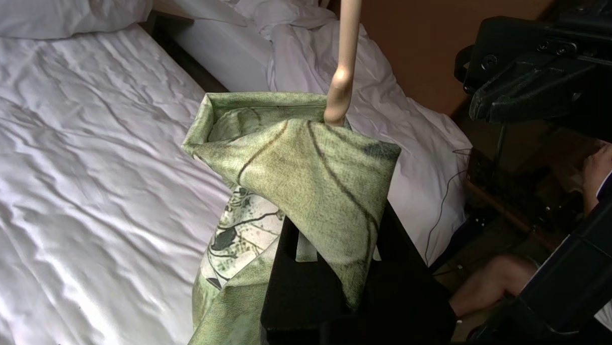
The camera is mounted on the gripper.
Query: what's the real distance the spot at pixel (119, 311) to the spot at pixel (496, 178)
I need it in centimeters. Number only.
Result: 115.3
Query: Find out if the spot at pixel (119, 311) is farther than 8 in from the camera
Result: Yep.
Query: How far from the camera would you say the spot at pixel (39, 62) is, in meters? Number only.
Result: 0.668
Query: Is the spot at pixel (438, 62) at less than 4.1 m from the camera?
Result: Yep.
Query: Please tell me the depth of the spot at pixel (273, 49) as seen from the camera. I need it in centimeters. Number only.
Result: 153.6
